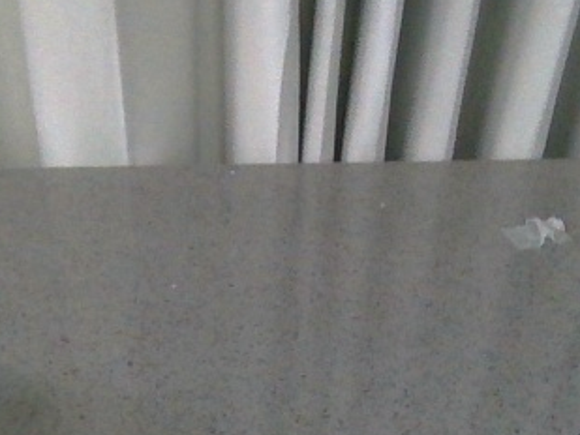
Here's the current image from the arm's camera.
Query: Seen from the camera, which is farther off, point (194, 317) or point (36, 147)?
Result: point (36, 147)
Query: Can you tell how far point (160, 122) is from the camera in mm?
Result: 721
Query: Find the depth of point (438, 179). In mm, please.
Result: 758
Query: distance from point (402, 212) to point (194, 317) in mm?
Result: 249
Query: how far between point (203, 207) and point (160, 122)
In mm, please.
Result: 103
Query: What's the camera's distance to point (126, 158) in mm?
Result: 731
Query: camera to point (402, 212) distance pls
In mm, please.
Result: 691
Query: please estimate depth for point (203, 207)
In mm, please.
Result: 677
